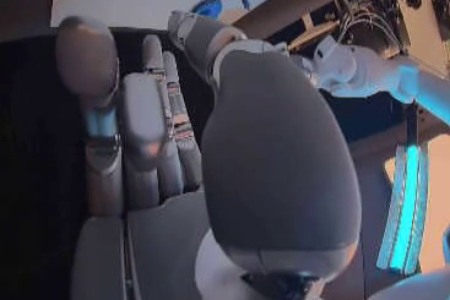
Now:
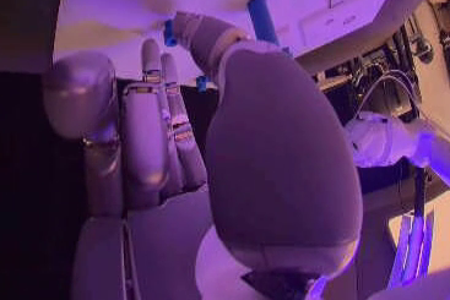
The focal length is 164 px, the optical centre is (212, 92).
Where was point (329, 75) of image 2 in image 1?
[316, 21]
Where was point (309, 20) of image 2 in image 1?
out of view
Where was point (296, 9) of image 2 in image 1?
out of view
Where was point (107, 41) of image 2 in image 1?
out of view
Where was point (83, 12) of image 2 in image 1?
out of view
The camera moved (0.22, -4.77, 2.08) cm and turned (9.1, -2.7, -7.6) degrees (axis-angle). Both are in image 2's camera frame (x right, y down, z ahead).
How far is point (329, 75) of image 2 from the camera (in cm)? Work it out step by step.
Same point in image 1: (316, 21)
Lens distortion: too large to triangulate
Estimated depth ≈ 134.7 cm
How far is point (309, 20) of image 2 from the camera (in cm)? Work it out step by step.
Same point in image 1: out of view, so can't triangulate
Estimated depth ≈ 19.0 cm
